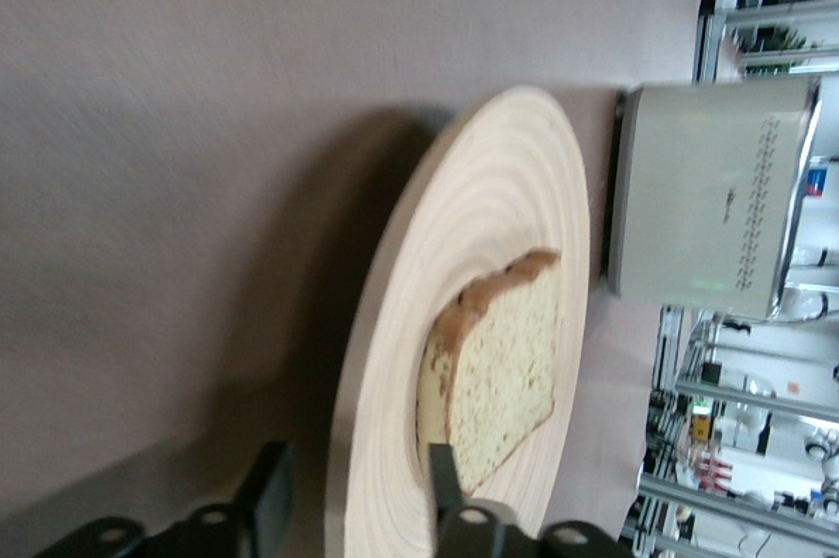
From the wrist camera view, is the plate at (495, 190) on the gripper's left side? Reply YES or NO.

NO

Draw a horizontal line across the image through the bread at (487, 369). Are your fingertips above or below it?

Below

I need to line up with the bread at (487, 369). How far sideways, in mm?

Right 56 mm

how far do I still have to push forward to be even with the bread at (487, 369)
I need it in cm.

~10.0 cm

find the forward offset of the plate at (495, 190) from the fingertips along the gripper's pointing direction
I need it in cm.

~11.4 cm

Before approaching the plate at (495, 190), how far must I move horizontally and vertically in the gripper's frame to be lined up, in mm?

Right 61 mm, then up 100 mm

